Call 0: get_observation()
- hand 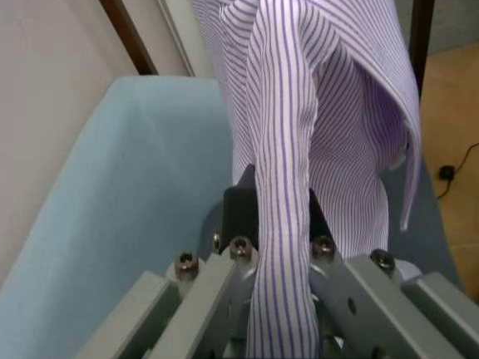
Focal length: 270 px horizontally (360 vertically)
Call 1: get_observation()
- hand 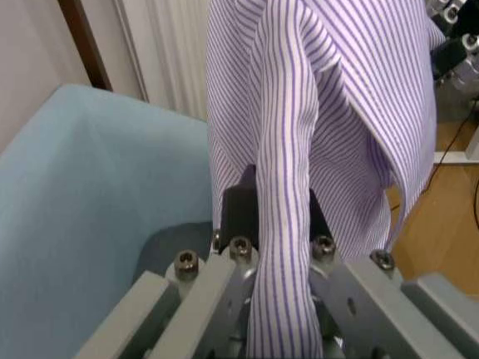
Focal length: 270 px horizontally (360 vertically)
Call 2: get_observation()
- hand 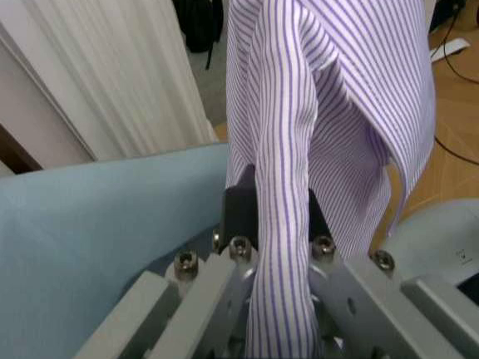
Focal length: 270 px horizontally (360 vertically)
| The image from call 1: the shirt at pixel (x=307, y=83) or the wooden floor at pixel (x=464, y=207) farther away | the wooden floor |
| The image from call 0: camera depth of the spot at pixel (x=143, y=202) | 63 cm |
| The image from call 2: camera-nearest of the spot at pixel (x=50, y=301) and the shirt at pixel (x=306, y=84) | the shirt at pixel (x=306, y=84) |
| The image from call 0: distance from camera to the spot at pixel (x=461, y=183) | 101 cm |
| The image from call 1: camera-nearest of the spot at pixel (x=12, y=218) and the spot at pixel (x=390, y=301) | the spot at pixel (x=390, y=301) |
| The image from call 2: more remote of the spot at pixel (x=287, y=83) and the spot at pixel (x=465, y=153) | the spot at pixel (x=465, y=153) |
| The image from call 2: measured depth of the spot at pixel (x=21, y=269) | 54 cm |
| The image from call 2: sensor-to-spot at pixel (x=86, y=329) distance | 66 cm |
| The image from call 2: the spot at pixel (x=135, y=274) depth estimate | 77 cm |
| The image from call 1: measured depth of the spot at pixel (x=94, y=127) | 61 cm |
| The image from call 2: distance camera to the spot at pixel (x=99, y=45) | 93 cm |
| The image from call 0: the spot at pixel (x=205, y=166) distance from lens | 75 cm |
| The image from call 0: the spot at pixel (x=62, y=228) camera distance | 47 cm |
